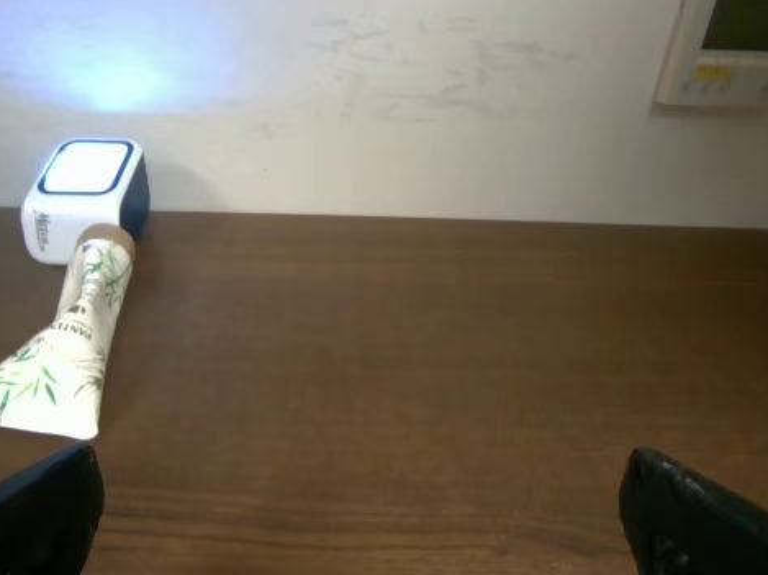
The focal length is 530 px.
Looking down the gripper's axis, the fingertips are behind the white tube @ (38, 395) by 180 mm.
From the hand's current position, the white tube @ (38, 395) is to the left.
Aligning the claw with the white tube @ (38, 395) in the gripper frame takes 189 mm left and 120 mm down.
